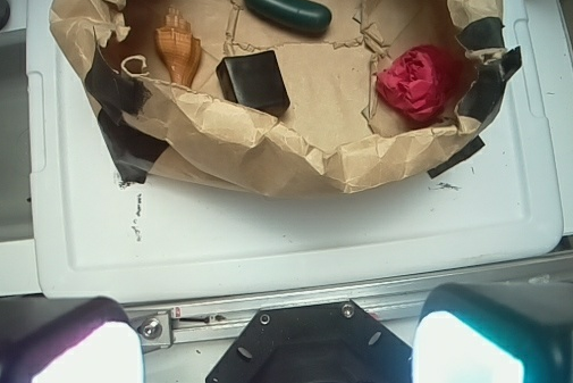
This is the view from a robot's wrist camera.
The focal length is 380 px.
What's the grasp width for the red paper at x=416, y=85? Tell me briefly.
The red paper at x=416, y=85 measures 5.1 cm across.
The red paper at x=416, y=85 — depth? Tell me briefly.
The red paper at x=416, y=85 has a depth from the camera of 28.4 cm.
